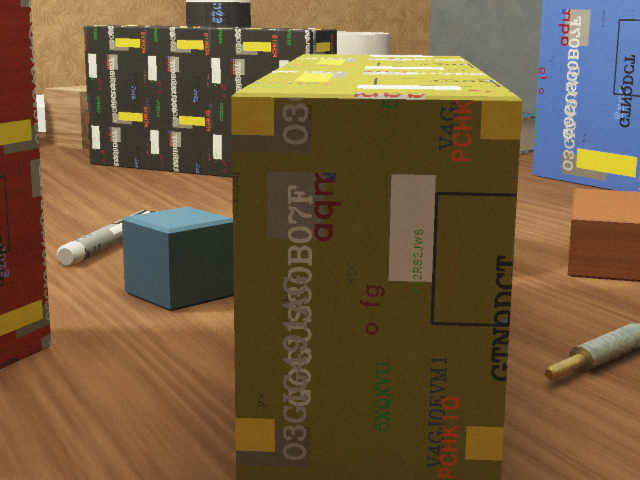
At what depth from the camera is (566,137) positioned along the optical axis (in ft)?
2.096

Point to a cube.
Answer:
[178,257]

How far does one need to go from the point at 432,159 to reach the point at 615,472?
9.7 centimetres

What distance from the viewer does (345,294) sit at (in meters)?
0.214

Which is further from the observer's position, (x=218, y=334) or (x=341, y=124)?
(x=218, y=334)

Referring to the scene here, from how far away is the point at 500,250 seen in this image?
0.686ft

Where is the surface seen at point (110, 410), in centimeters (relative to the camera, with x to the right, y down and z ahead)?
(-6.0, 4.8, 27.6)

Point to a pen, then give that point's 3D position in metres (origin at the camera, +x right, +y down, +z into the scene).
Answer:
(92, 243), at (-0.103, 0.002, 0.438)

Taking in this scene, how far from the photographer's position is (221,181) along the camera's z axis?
2.087ft

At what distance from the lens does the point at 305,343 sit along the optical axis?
0.712ft

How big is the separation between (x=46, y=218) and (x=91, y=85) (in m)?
0.189

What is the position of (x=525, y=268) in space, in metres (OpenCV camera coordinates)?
(0.091, 0.013, 0.430)

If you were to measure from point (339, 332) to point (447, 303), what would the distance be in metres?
0.025

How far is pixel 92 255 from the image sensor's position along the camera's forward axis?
0.442 meters

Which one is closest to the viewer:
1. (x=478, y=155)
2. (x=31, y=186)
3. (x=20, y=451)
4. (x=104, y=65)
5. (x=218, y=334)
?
(x=478, y=155)

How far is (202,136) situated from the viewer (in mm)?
652

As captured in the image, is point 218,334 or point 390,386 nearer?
point 390,386

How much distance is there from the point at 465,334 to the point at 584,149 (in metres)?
0.444

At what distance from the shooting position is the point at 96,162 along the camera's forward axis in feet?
2.282
